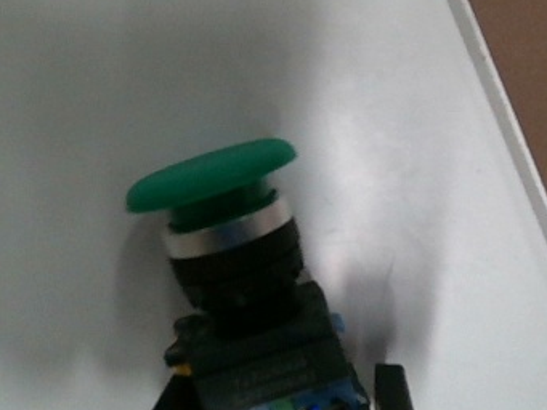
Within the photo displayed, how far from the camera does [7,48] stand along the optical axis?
0.174m

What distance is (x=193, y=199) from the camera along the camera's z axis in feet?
0.481

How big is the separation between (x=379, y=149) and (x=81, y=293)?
0.094 metres

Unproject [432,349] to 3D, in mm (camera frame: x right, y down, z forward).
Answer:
(48, 43, 184)

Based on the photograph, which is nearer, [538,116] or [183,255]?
[183,255]

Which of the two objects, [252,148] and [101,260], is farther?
[101,260]

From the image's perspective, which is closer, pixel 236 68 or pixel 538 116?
pixel 236 68

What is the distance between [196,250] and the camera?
14.7 centimetres

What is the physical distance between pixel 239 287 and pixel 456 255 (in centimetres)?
7.1

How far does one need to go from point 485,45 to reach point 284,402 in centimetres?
12.9

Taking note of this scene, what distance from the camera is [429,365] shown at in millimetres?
184

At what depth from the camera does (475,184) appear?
18.1cm

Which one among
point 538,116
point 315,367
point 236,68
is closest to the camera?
point 315,367

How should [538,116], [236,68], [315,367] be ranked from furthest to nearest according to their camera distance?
1. [538,116]
2. [236,68]
3. [315,367]

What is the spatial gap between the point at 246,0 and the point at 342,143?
0.160 feet

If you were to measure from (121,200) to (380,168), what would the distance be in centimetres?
7.4

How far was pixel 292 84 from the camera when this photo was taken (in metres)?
0.177

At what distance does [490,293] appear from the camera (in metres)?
0.183

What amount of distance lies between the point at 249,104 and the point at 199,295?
0.057 meters

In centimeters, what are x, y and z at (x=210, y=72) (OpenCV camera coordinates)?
(-1.7, -3.7, 17.6)

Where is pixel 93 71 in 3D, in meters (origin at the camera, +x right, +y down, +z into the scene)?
(-0.049, -0.037, 0.175)

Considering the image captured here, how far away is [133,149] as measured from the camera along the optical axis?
17.8cm

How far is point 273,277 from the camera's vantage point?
151mm
